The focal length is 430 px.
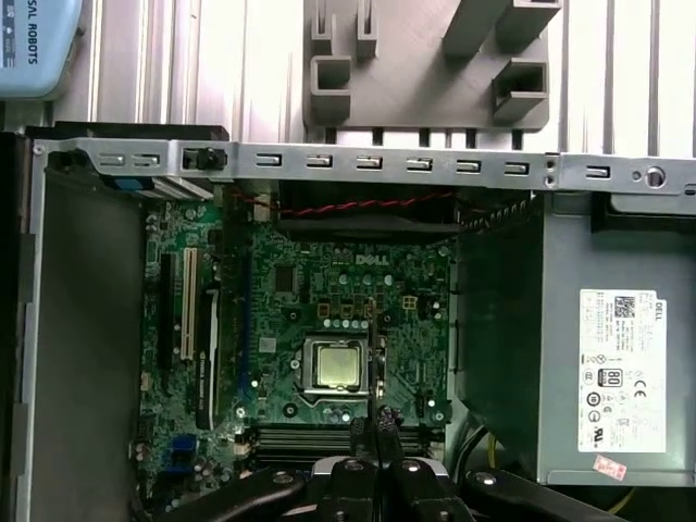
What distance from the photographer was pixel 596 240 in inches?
8.10

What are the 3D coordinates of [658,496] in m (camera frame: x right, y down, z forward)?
(0.178, 0.131, 0.243)

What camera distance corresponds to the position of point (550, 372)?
0.20 meters

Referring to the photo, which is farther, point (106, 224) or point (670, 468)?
point (106, 224)

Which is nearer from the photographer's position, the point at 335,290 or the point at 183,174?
the point at 183,174

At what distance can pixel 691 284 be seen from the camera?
0.21 meters

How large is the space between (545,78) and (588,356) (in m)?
0.22

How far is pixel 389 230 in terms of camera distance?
0.667ft

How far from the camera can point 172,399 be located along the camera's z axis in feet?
1.11

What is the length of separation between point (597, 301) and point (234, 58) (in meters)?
0.33

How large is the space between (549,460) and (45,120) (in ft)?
1.44

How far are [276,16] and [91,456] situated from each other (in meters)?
0.36

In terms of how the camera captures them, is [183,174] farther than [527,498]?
Yes

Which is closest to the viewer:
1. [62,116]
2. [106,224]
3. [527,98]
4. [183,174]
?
[183,174]

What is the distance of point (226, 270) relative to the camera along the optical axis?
28.0 cm

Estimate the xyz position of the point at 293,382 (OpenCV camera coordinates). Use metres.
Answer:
(-0.042, 0.092, 0.343)

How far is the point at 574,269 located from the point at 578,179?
4.3cm

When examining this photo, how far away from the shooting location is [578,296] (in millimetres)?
205

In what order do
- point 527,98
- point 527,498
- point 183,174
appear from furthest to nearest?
point 527,98
point 183,174
point 527,498

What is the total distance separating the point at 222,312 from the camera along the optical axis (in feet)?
0.90

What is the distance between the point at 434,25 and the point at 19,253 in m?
0.34

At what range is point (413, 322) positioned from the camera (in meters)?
0.35

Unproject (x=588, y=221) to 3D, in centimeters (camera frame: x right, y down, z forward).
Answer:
(11.7, -2.2, 20.6)
